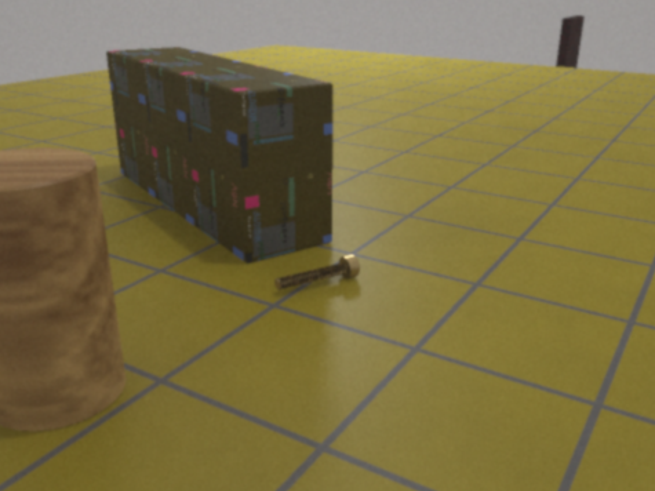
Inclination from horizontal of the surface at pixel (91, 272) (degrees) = 90
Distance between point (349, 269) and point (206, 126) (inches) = 4
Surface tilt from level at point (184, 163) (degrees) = 90
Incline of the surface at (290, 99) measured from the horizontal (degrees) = 90
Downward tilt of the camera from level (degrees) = 23
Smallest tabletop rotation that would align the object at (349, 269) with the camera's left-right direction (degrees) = 31
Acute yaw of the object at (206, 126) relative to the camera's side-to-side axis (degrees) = 56
